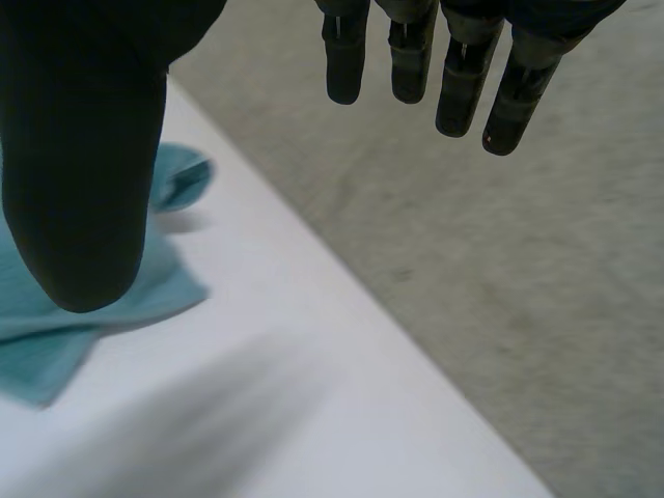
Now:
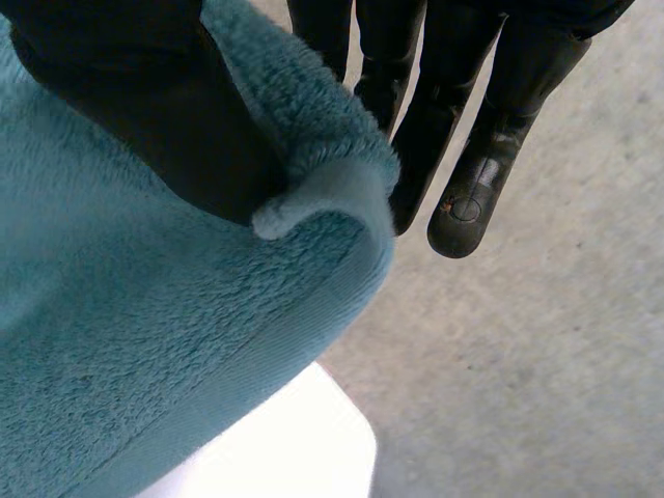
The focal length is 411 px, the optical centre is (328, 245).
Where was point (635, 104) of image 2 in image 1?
out of view
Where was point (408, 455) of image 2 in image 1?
out of view
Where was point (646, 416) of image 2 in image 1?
out of view
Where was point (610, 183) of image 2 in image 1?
out of view
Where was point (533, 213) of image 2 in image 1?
out of view
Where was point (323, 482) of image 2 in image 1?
out of view
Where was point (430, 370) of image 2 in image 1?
[630, 436]
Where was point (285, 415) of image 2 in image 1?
[468, 483]
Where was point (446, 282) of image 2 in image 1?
[644, 330]
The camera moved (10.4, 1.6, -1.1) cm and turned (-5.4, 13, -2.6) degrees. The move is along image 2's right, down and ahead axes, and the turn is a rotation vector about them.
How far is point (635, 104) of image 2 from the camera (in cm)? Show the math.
In image 1: out of view, so can't triangulate
Depth by eye ≈ 57.0 cm
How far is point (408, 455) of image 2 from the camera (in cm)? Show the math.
In image 1: out of view, so can't triangulate
Depth by eye ≈ 74.7 cm
